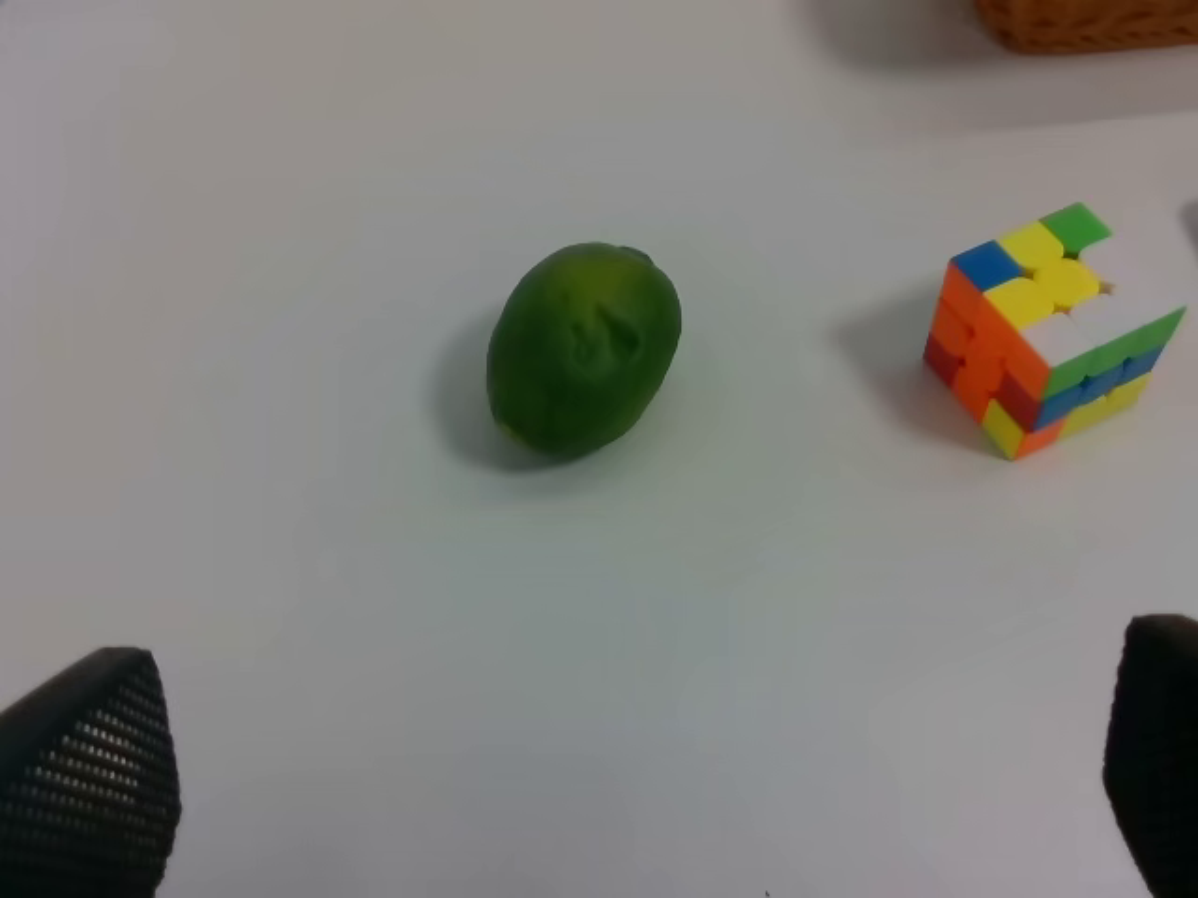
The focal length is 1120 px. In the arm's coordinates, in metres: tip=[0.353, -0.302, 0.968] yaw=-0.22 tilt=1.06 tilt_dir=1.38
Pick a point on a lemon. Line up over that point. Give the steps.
Lemon: at (583, 348)
Going straight down, the gripper lands: below the picture
Gap right in the picture ≈ -0.014 m
Gap up in the picture ≈ 0.166 m
Picture right, in the arm's axes = (cos(yaw), sin(yaw)) = (cos(-0.22), sin(-0.22)) = (0.976, -0.218)
Picture up, in the arm's axes = (-sin(yaw), cos(yaw)) = (0.218, 0.976)
Move = gap right × picture right + gap up × picture up = -0.014 × (0.976, -0.218) + 0.166 × (0.218, 0.976) = (0.023, 0.165) m
New position = tip + move = (0.353, -0.302) + (0.023, 0.165) = (0.376, -0.137) m
Distance to move = √(0.023² + 0.165²) = 0.167 m
Lined up before the move (within 0.02 m)? 0.167 ≥ 0.02, so no
